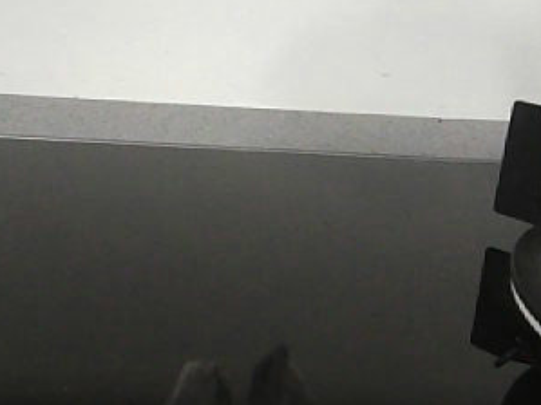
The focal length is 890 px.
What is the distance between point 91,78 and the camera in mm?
550

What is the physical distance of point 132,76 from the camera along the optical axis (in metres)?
0.55

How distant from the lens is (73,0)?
1.738ft

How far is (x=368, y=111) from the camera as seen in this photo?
0.57 metres

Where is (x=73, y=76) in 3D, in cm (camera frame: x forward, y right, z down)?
(54.9, -12.3, -7.8)

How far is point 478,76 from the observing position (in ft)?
1.87

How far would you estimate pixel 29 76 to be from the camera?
54.7 cm

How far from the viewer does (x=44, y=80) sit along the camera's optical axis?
549mm

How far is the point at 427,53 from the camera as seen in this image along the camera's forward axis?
0.56 meters

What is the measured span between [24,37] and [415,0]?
0.24 metres

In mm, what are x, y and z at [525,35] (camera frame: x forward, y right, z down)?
(560, 159, -104)

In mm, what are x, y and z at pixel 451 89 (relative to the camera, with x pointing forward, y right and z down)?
(571, 115, -72)

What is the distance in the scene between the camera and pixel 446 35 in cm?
55.6
